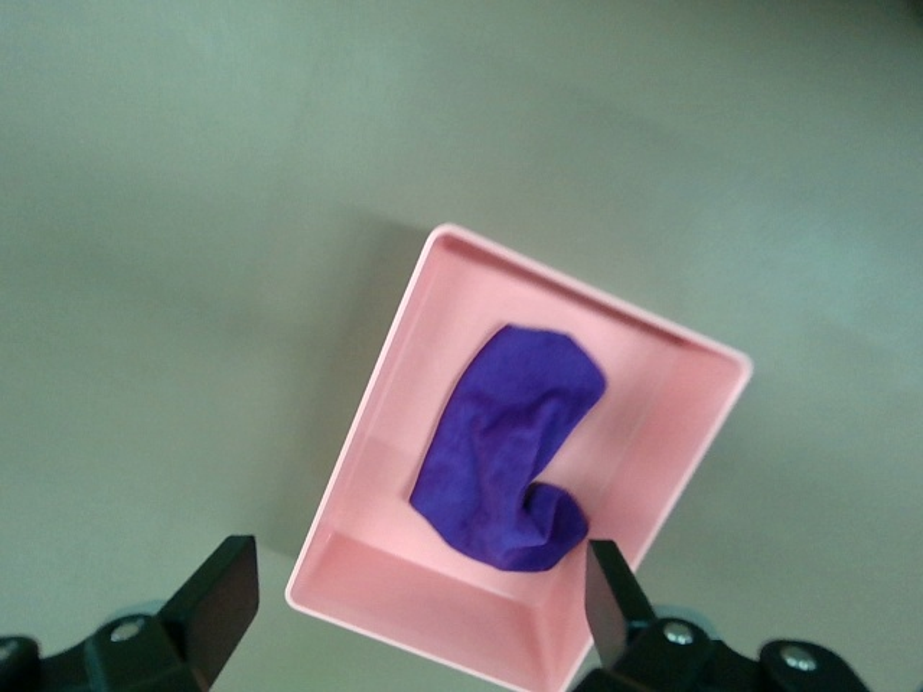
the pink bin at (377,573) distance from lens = 509 millimetres.
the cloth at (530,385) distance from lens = 490 millimetres.
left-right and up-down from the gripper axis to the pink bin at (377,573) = Left: 67 millimetres and down: 185 millimetres.
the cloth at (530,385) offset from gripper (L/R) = Right: 71 millimetres.
